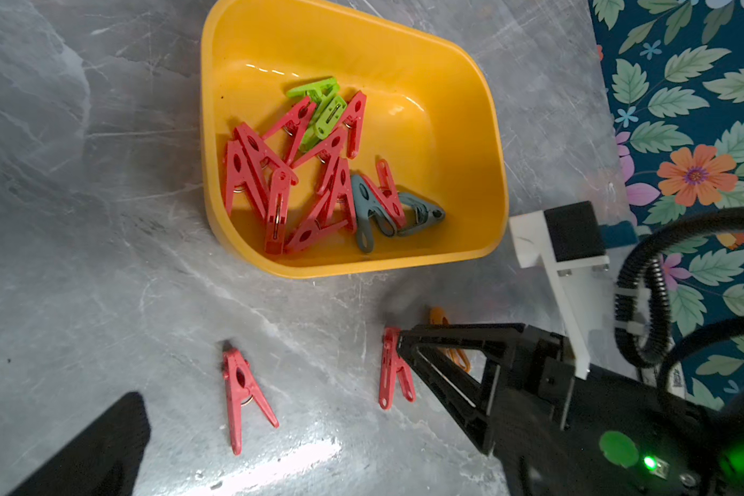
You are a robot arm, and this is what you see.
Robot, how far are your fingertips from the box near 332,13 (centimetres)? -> The box near 332,13 is 22.1 cm away.
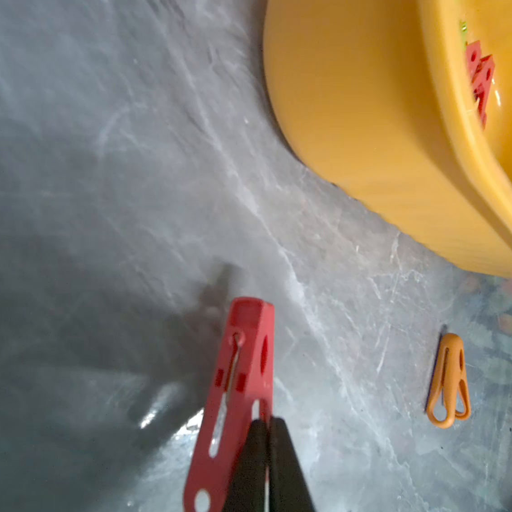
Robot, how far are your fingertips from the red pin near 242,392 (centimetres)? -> The red pin near 242,392 is 2.3 cm away.
